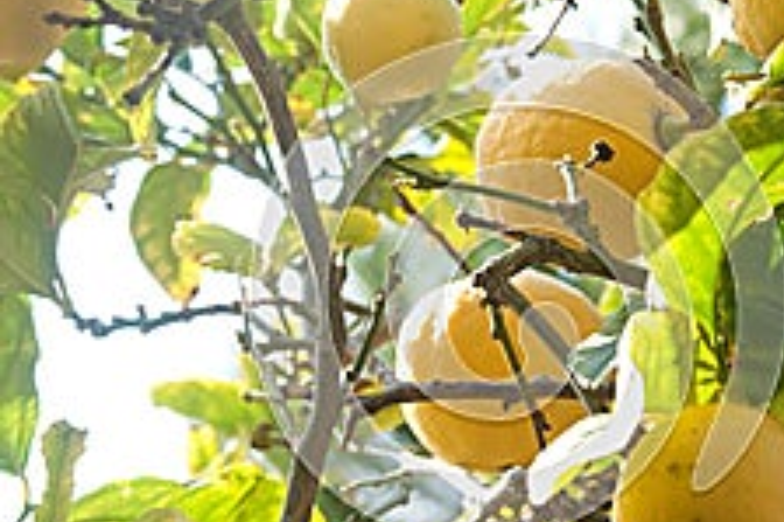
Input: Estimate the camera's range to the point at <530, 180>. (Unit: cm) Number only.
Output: 121.0
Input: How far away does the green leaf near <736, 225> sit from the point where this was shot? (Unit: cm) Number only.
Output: 108.4
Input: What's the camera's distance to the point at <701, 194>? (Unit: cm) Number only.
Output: 108.2
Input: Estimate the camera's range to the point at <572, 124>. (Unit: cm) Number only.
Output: 119.8
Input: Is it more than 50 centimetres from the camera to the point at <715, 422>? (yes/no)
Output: yes
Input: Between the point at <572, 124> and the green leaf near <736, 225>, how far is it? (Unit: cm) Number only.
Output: 13.1
